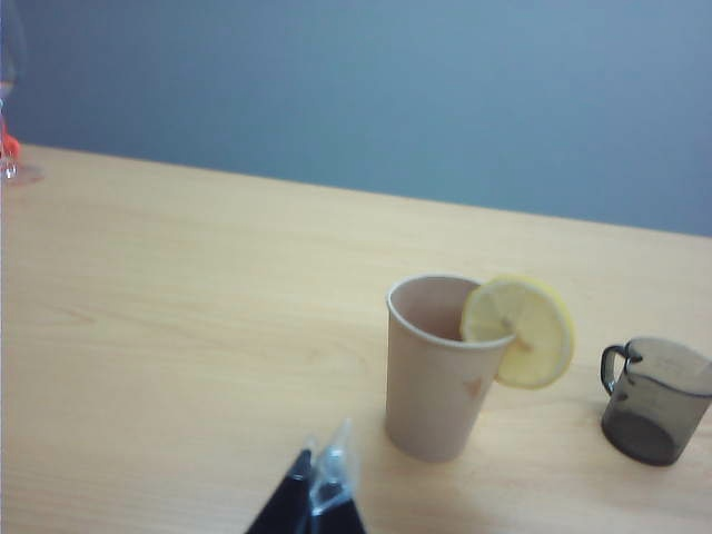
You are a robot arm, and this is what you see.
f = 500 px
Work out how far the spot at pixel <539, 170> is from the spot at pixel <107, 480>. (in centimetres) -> 62.3
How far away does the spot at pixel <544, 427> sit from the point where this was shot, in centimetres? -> 34.0
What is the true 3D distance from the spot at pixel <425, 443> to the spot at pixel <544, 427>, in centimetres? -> 9.6
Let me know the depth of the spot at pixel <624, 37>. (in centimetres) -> 62.2
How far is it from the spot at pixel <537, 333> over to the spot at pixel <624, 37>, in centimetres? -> 53.4
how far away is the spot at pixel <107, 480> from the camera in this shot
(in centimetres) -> 26.8
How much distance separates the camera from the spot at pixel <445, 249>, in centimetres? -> 57.9
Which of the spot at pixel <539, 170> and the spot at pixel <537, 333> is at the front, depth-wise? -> spot at pixel <537, 333>
